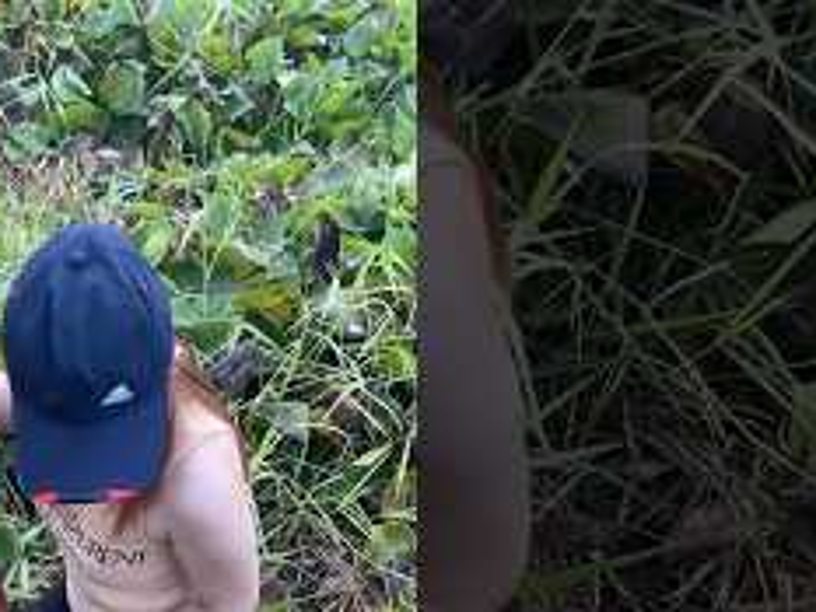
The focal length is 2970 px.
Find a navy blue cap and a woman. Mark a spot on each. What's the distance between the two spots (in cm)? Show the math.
Navy blue cap: at (89, 368), depth ≈ 302.9 cm
Woman: at (103, 505), depth ≈ 322.3 cm
Gap across the image ≈ 13.2 cm
Depth gap = 322.3 - 302.9 = 19.4 cm
Total distance = √(gap across the image² + depth gap²) = √(13.2² + 19.4²) = 23.5 cm
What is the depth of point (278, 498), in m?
3.352
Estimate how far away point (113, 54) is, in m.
3.299
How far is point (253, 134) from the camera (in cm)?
343.2
